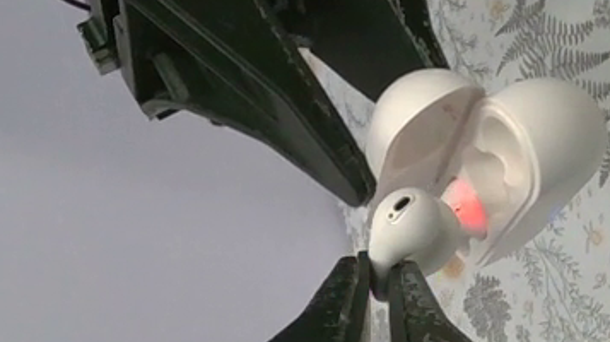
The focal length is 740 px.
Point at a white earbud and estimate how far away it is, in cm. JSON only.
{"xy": [414, 219], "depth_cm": 13.7}
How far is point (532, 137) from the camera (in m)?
0.14
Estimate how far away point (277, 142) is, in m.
0.19
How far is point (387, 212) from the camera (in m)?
0.14
